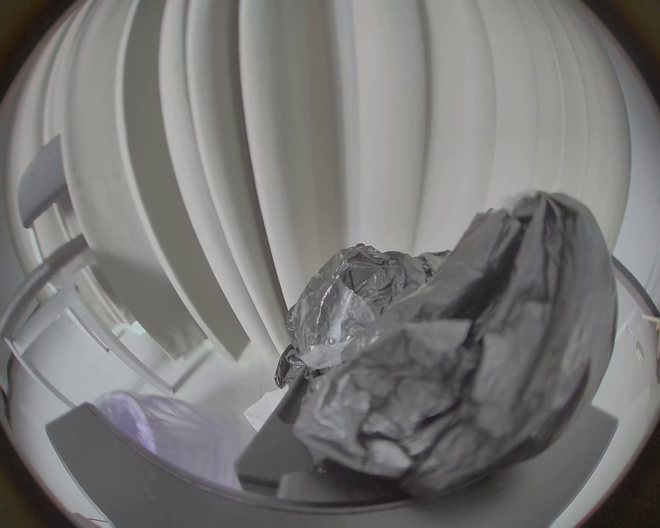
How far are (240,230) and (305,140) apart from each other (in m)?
0.13

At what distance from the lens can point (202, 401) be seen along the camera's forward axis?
32.2 centimetres

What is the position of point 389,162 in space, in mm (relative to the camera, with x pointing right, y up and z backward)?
(83, 138, -215)

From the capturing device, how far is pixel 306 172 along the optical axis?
0.675ft

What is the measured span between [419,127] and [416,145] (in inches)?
1.02

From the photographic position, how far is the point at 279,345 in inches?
12.55

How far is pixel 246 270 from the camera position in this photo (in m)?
0.22

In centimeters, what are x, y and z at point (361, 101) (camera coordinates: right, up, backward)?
(4.1, 20.4, -17.5)

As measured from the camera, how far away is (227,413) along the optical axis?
0.31 m

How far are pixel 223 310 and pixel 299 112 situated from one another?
39.5 centimetres

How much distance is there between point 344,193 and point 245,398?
508mm

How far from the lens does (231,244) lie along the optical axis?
19.7 centimetres

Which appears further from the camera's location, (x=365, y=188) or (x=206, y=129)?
(x=365, y=188)

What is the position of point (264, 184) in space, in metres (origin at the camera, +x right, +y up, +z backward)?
(-0.065, 0.080, -0.164)

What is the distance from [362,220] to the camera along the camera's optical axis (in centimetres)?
26.8

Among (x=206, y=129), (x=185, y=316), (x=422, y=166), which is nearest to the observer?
(x=206, y=129)

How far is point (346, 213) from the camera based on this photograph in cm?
28.8

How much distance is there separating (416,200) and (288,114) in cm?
21.5

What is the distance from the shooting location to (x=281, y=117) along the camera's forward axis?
0.485ft

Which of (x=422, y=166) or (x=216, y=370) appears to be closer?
(x=422, y=166)

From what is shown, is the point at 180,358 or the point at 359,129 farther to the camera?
the point at 180,358

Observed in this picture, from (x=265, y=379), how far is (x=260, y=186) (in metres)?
0.45

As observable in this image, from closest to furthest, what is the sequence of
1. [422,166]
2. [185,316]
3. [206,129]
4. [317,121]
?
[206,129] → [317,121] → [422,166] → [185,316]
